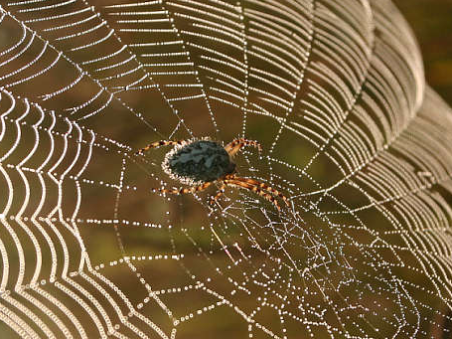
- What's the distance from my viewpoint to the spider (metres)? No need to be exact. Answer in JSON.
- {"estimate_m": 0.10}
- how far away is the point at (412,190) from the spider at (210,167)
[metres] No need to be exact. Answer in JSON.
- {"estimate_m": 0.04}
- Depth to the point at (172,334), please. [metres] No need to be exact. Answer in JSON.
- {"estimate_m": 0.10}
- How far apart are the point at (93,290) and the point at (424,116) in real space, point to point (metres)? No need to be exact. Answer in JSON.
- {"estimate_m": 0.06}
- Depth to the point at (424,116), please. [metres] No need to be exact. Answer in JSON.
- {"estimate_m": 0.12}
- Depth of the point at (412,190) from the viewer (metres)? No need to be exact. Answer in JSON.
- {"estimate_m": 0.12}
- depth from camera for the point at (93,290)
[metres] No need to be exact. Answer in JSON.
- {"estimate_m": 0.10}
